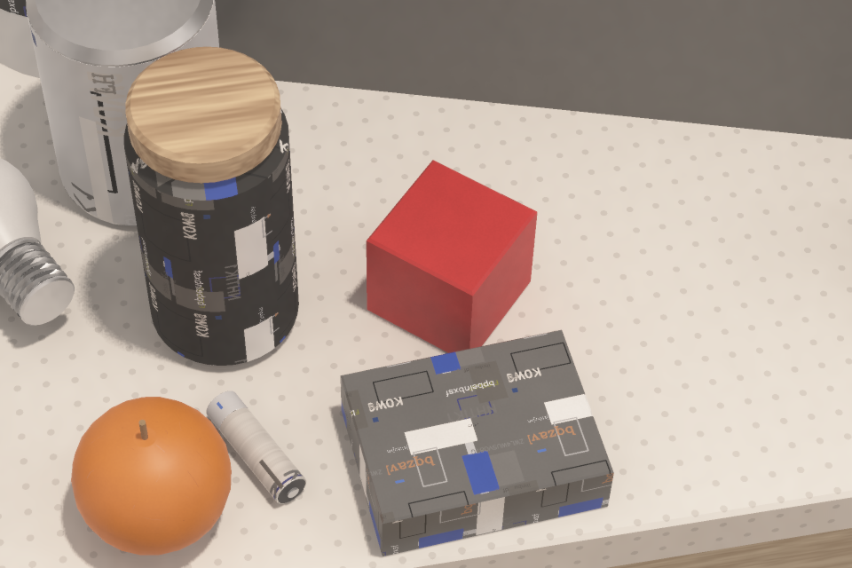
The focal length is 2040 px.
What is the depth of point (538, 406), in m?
0.791
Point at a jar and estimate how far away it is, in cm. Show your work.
Position in the image: (213, 204)
Edge pixels: (134, 211), (292, 201)
Apparent span = sqrt((292 - 134)^2 + (211 - 201)^2) = 158 px
Actual span ≈ 5.9 cm
Depth = focal length * actual span / apparent span = 2040 * 5.9 / 158 = 76.2 cm
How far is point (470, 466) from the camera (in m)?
0.775
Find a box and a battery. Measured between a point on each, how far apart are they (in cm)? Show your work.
Box: pixel (474, 442), depth ≈ 78.1 cm
Battery: pixel (256, 447), depth ≈ 79.4 cm
Offset across the image ≈ 8.5 cm
Depth offset = 79.4 - 78.1 = 1.3 cm
Straight-line distance = sqrt(offset across the image^2 + depth offset^2) = sqrt(8.5^2 + 1.3^2) = 8.6 cm
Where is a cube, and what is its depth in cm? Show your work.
Position in the image: (450, 259)
Edge pixels: (410, 332), (487, 187)
Apparent span = sqrt((487 - 410)^2 + (332 - 187)^2) = 164 px
Actual span ≈ 6.8 cm
Depth = focal length * actual span / apparent span = 2040 * 6.8 / 164 = 84.6 cm
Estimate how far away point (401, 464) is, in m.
0.775
